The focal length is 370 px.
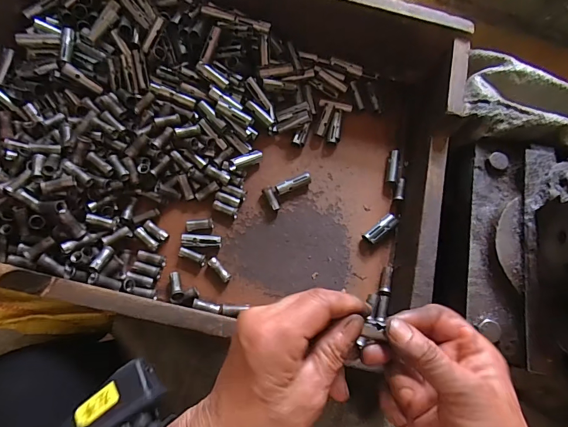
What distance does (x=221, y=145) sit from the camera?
1.251ft

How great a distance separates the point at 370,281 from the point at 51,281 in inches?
10.84

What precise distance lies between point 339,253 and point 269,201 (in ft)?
0.283

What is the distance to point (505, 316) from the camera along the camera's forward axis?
0.332m

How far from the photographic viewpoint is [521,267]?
1.085 ft

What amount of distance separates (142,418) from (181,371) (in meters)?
0.121

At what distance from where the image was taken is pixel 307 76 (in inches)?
16.08

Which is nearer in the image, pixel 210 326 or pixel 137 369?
pixel 137 369

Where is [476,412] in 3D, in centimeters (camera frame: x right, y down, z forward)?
(10.7, 10.9, 20.6)

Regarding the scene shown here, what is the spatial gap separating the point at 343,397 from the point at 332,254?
15.0 cm

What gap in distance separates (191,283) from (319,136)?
0.201 meters

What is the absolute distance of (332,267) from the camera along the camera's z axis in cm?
36.7

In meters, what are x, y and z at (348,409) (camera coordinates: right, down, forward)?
(0.057, 0.173, 0.330)

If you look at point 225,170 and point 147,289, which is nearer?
point 147,289

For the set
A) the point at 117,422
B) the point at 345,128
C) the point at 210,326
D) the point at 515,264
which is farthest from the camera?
the point at 345,128

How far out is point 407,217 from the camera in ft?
1.202

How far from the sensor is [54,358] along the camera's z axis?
296mm

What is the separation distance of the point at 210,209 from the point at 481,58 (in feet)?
1.120

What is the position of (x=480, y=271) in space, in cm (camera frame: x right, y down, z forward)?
(18.2, 5.4, 34.5)

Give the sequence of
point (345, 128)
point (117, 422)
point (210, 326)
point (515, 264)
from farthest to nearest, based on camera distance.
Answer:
point (345, 128) > point (515, 264) > point (210, 326) > point (117, 422)

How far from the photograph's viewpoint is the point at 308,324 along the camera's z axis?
211 mm

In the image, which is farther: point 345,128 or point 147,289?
point 345,128

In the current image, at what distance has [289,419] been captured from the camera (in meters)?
0.204
